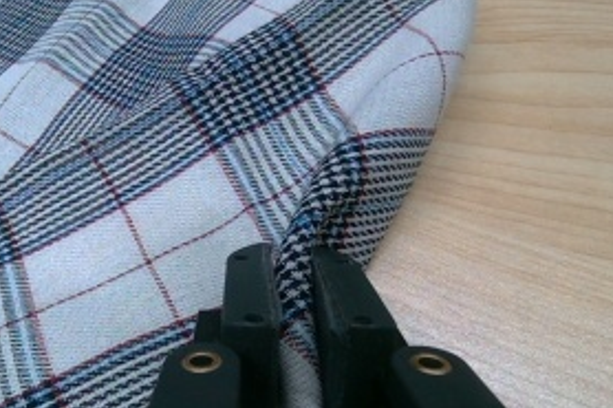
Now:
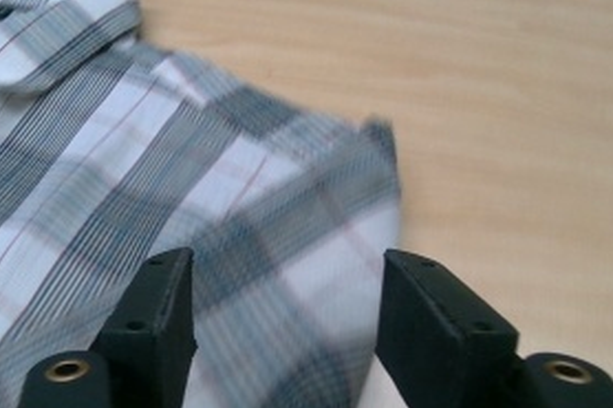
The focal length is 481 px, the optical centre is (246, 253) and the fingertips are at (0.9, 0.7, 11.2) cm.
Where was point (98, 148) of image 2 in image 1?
out of view
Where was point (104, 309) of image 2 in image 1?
[127, 137]
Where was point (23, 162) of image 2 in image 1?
[39, 2]
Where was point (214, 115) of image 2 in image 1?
out of view
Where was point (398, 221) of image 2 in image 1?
[470, 5]
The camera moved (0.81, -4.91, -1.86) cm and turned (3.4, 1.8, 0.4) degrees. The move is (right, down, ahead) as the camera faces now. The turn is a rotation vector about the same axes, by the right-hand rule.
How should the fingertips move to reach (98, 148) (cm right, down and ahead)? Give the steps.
Match in image 1: out of view, so can't triangulate
Depth by eye ≈ 21.4 cm
Right of the camera = (x - centre x) × depth / focal length = (98 - 246) × 21.4 / 481 = -6.6 cm
Down from the camera = (y - centre y) × depth / focal length = (148 - 253) × 21.4 / 481 = -4.7 cm
Offset = (right, down, depth) - fingertips = (-6.6, -4.7, 21.4) - (0.9, 0.7, 11.2) = (-7.5, -5.4, 10.2) cm
Between the fingers? no
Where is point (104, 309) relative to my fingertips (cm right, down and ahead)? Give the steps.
Match in image 1: (127, 137)
Lens distortion: small
Without the rotation = (127, 137) rotated by (-3.4, -1.8, -0.4) degrees = (112, 167)
Shift in y = 167 - 309 = -142 px
Pixels from centre = 167 - 253 = -86 px
Depth = (focal length × move down - pixels from centre × move ahead) / shift = (481 × (-4.91) - (-86) × (-1.86)) / (-142) = (-2361.71 - 159.96) / (-142) = -2521.67 / (-142) = 17.8 cm
Right of the camera = (x - centre x) × depth / focal length = (104 - 246) × 17.8 / 481 = -5.3 cm
Down from the camera = (y - centre y) × depth / focal length = (309 - 253) × 17.8 / 481 = 2.1 cm
Offset = (right, down, depth) - fingertips = (-5.3, 2.1, 17.8) - (0.9, 0.7, 11.2) = (-6.2, 1.4, 6.6) cm
Between the fingers? no
